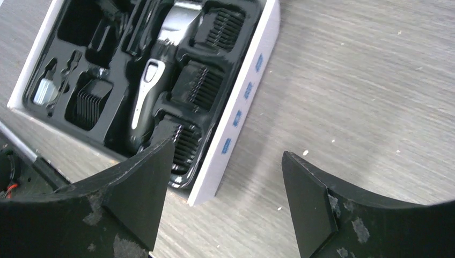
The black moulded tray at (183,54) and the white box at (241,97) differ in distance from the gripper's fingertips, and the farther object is the black moulded tray.
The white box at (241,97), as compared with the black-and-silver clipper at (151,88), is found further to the right in the image.
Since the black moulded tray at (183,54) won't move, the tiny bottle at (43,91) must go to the right in the image to meet it.
